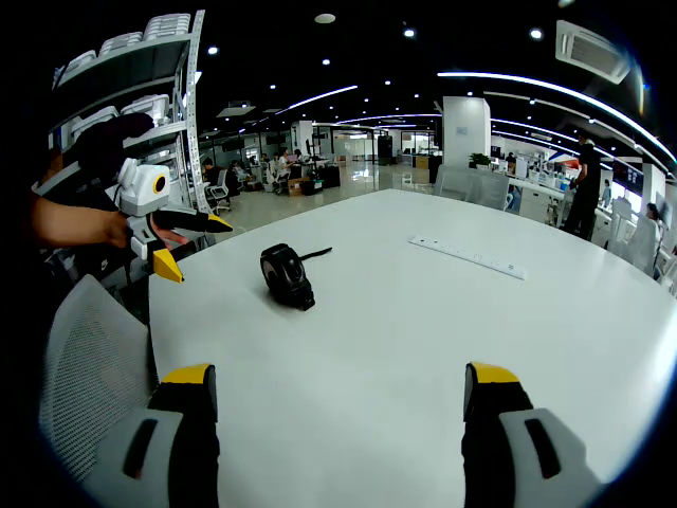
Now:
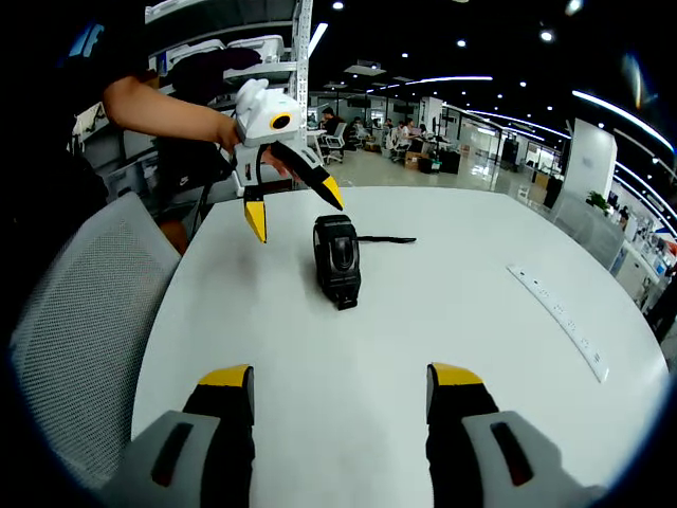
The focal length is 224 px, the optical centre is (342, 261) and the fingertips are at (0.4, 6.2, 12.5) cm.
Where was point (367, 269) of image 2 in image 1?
[310, 277]
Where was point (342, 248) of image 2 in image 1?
[292, 264]
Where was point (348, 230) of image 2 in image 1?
[290, 252]
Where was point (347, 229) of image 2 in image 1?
[289, 251]
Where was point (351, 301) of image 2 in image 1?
[311, 300]
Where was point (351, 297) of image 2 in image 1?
[310, 297]
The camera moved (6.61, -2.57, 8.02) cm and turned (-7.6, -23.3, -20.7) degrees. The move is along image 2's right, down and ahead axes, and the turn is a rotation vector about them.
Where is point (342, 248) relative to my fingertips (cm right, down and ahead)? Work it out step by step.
In image 1: (292, 264)
Lens distortion: small
Without the rotation = (292, 264) rotated by (7.6, 23.3, 20.7) degrees = (390, 233)
Parallax in x = 390 - 342 = 48 px
Pixels from centre = 390 - 342 = 48 px
Depth = (focal length * move right - pixels from centre * move ahead) / parallax = (224 * 6.61 - 48 * 8.02) / 48 = (1480.64 - 384.96) / 48 = 1095.68 / 48 = 22.8 cm
Right of the camera = (x - centre x) * depth / focal length = (342 - 342) * 22.8 / 224 = 0.0 cm
Down from the camera = (y - centre y) * depth / focal length = (248 - 261) * 22.8 / 224 = -1.3 cm
Offset = (right, down, depth) - fingertips = (0.0, -1.3, 22.8) - (0.4, 6.2, 12.5) = (-0.4, -7.5, 10.3) cm
Is that point where the fingertips would close? no
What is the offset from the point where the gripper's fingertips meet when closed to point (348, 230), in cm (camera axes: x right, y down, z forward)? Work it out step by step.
In image 1: (290, 252)
Lens distortion: small
Without the rotation = (290, 252) rotated by (7.6, 23.3, 20.7) degrees = (393, 221)
Parallax in x = 393 - 348 = 45 px
Pixels from centre = 393 - 342 = 51 px
Depth = (focal length * move right - pixels from centre * move ahead) / parallax = (224 * 6.61 - 51 * 8.02) / 45 = (1480.64 - 409.02) / 45 = 1071.62 / 45 = 23.8 cm
Right of the camera = (x - centre x) * depth / focal length = (348 - 342) * 23.8 / 224 = 0.6 cm
Down from the camera = (y - centre y) * depth / focal length = (230 - 261) * 23.8 / 224 = -3.3 cm
Offset = (right, down, depth) - fingertips = (0.6, -3.3, 23.8) - (0.4, 6.2, 12.5) = (0.2, -9.5, 11.3) cm
Is that point where the fingertips would close? no
